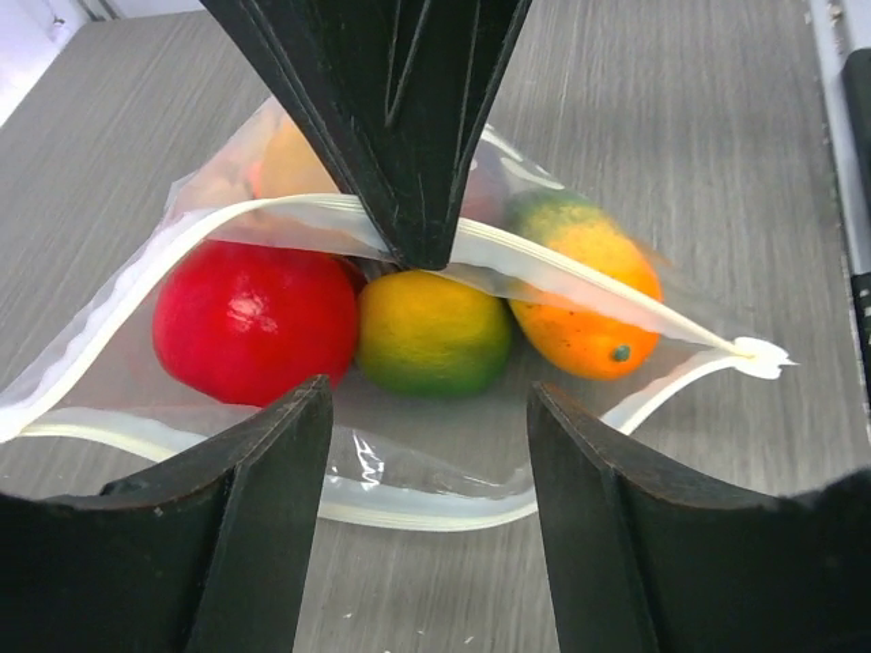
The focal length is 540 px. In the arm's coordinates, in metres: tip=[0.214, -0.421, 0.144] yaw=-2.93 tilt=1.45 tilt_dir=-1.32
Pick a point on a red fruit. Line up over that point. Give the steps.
Red fruit: at (251, 320)
Spot straight below the gripper: (492, 499)
Offset right in the image ≈ -0.070 m
Offset up in the image ≈ 0.041 m
Image right, in the arm's axes = (cos(yaw), sin(yaw)) = (cos(-2.93), sin(-2.93)) = (-0.978, -0.210)
Image up, in the arm's axes = (-sin(yaw), cos(yaw)) = (0.210, -0.978)
Move = offset right × image right + offset up × image up = -0.070 × (-0.978, -0.210) + 0.041 × (0.210, -0.978) = (0.077, -0.025) m
Target = tip + move = (0.214, -0.421) + (0.077, -0.025) = (0.291, -0.446) m
Length of the move = √(0.077² + (-0.025)²) = 0.081 m
Lined up before moving (within 0.02 m)? 0.081 ≥ 0.02, so no
